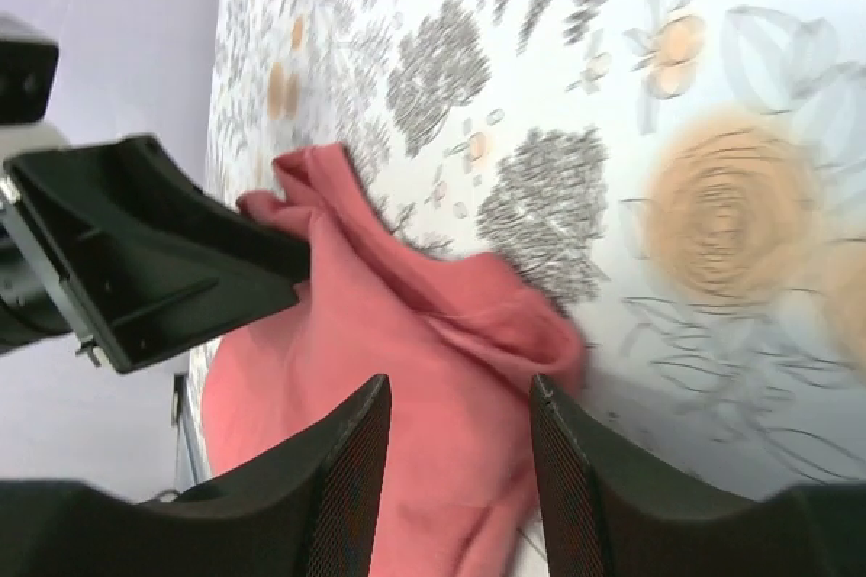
Q: What's the approach distance from the fingertips to the fabric seen at [459, 334]? Give it in centimeters. Just the number.
A: 3.0
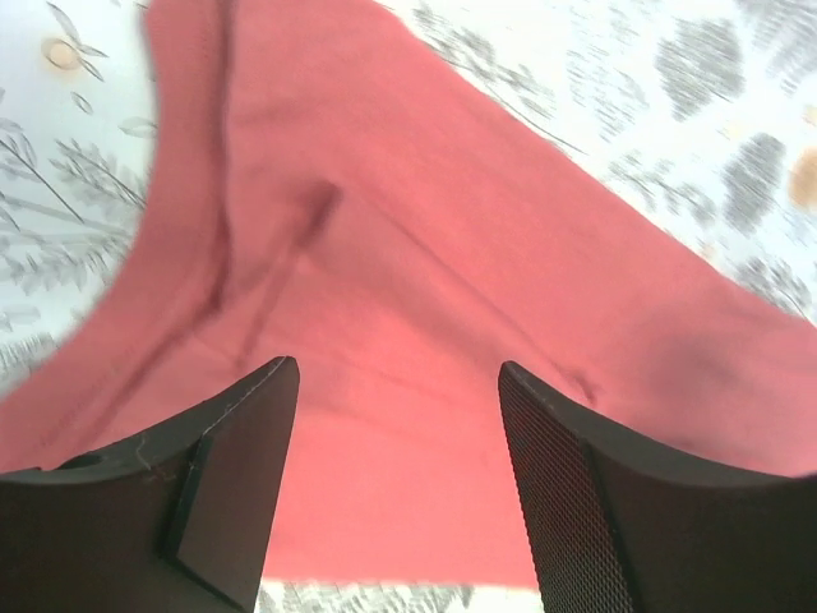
Q: What's the approach distance from the fingertips to the salmon cloth seen at [355, 217]? Give it in centimeters. Just the number.
A: 8.3
